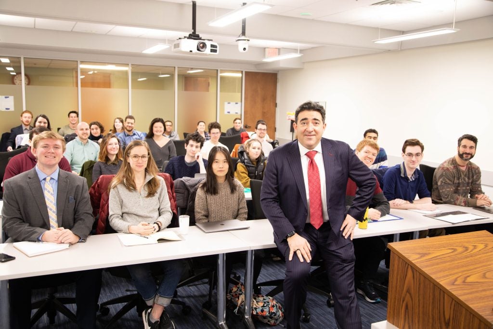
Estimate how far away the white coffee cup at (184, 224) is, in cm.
269.5
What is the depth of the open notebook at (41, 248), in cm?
227.1
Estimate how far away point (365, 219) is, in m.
2.891
